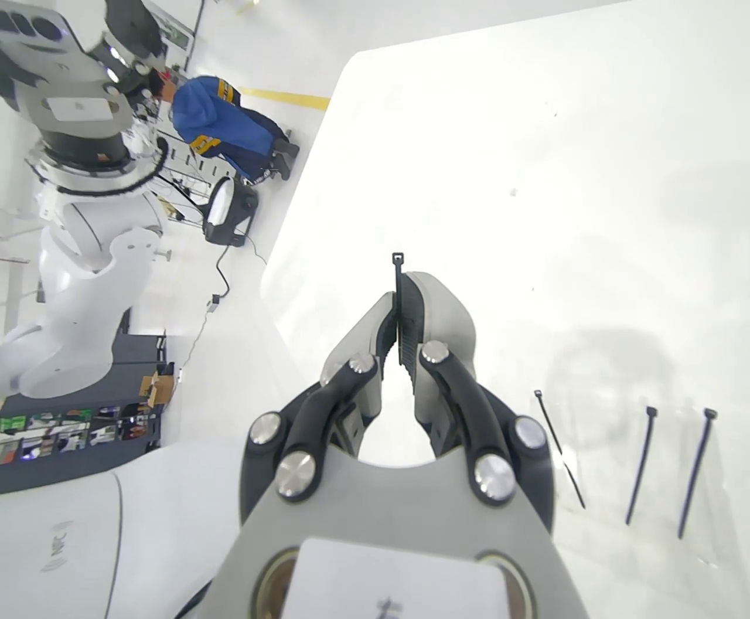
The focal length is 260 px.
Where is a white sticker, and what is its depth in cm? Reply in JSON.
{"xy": [404, 571], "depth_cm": 4.6}
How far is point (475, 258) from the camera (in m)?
0.29
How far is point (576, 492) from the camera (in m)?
0.20
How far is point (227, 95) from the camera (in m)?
1.69
